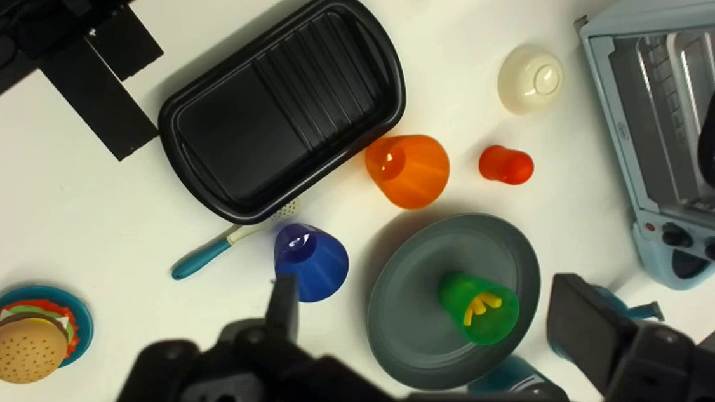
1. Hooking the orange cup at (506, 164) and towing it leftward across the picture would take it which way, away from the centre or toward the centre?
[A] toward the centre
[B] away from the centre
[A] toward the centre
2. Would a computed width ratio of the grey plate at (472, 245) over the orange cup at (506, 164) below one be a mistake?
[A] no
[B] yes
[B] yes
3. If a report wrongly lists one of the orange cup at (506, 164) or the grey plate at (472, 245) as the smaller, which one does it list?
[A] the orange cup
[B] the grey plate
[B] the grey plate
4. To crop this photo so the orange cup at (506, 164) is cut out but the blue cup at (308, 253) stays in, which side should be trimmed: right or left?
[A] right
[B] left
[A] right
